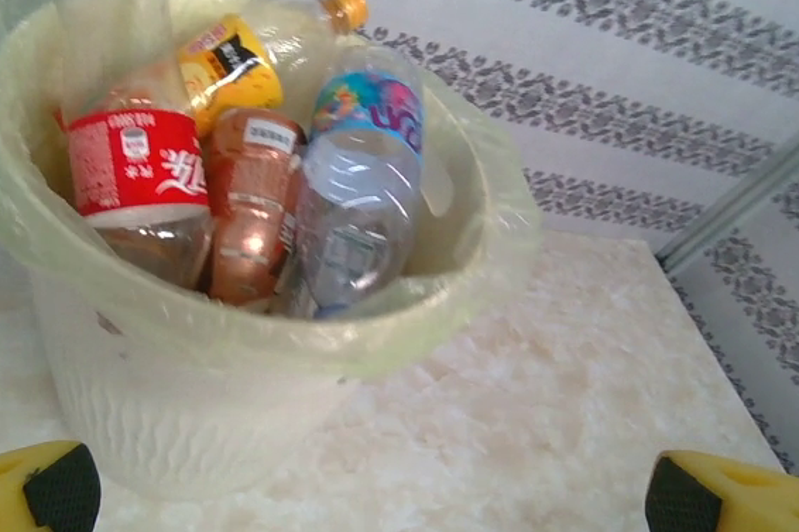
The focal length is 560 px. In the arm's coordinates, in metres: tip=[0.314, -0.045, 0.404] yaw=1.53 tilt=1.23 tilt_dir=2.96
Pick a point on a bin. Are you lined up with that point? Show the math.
Bin: at (189, 394)
Where the gripper would land if it went straight down: below the image
Gap right in the image ≈ -0.026 m
Gap up in the image ≈ 0.103 m
Image right, in the arm's axes = (cos(yaw), sin(yaw)) = (cos(1.53), sin(1.53)) = (0.041, 0.999)
Image up, in the arm's axes = (-sin(yaw), cos(yaw)) = (-0.999, 0.041)
Move = gap right × image right + gap up × image up = -0.026 × (0.041, 0.999) + 0.103 × (-0.999, 0.041) = (-0.104, -0.022) m
New position = tip + move = (0.314, -0.045) + (-0.104, -0.022) = (0.210, -0.067) m
Distance to move = √((-0.104)² + (-0.022)²) = 0.106 m
Lined up (within 0.02 m)? 0.106 ≥ 0.02, so no
